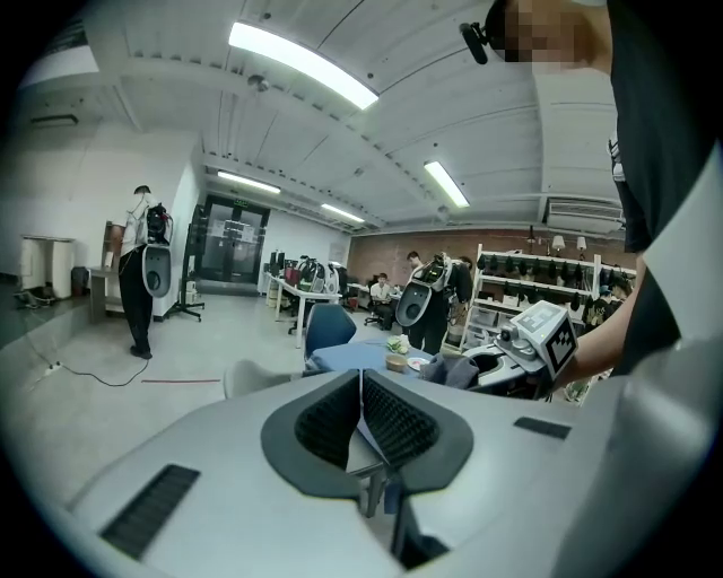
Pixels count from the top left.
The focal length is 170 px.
Question: Of the spot at (211, 316) and the spot at (377, 198), which has the smaller depth?
Answer: the spot at (211, 316)

Question: Looking at this photo, what's the depth of the spot at (443, 224)? A rough figure will do. Write numbers in words.
Answer: three hundred eighty-five centimetres

Question: Please tell me the depth of the spot at (342, 200) as seen from the camera. A rough figure will do. Write numbers in words.
Answer: four hundred eight centimetres

